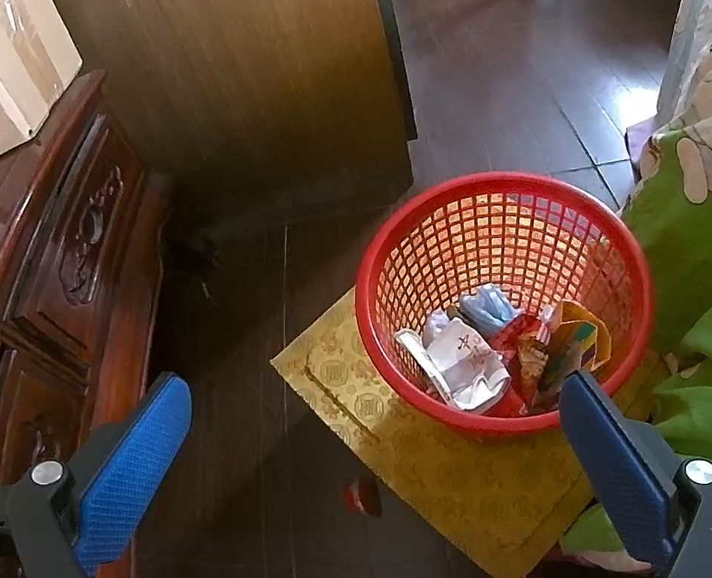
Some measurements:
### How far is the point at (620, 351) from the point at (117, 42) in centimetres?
71.1 cm

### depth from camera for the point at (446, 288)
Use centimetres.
43.4 cm

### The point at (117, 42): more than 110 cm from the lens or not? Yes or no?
no

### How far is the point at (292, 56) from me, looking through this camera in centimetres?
59.8 cm

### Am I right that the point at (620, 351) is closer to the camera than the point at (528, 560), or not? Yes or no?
yes

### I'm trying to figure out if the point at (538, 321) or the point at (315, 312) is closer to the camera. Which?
the point at (538, 321)

